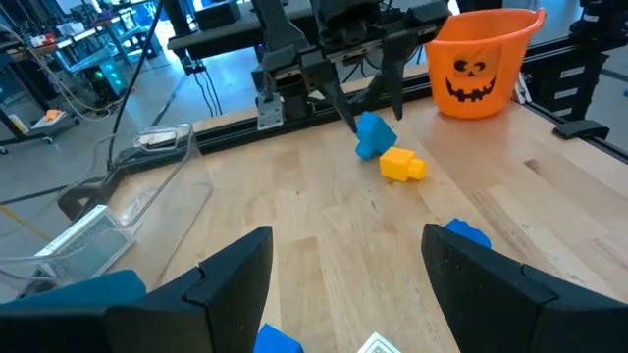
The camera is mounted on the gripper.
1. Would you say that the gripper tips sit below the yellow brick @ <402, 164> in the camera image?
yes
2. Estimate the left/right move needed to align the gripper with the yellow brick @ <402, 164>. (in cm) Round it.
right: 10 centimeters
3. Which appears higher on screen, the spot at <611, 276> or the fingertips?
the fingertips
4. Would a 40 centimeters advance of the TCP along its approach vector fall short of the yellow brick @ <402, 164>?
no
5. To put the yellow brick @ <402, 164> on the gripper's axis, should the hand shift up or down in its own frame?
down
